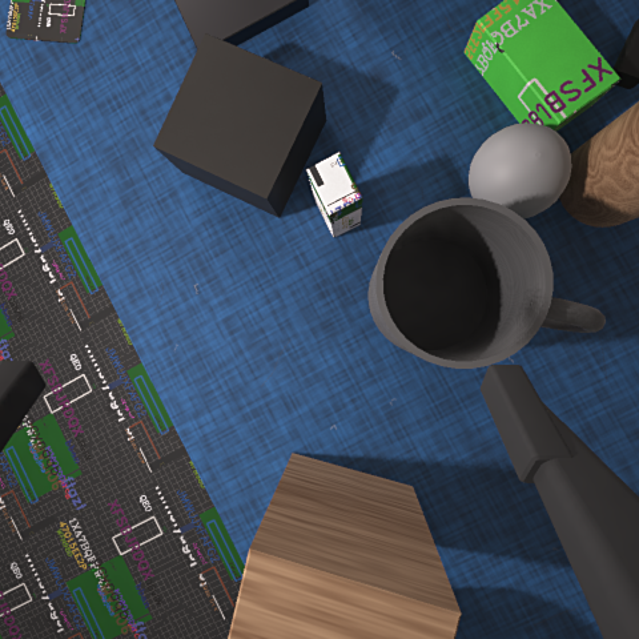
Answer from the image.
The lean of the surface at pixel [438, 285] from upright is 90 degrees.
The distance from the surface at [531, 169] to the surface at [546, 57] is 7.0cm.
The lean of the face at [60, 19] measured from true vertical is 90 degrees.
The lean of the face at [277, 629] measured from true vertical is 90 degrees.
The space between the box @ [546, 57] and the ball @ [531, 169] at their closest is 0.7cm.
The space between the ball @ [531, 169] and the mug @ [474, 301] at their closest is 1.6cm.
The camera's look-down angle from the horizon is 86 degrees.
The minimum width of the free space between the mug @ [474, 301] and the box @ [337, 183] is 2.4cm.
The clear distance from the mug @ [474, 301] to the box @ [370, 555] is 7.7cm.
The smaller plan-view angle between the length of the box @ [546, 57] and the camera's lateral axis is 55 degrees.
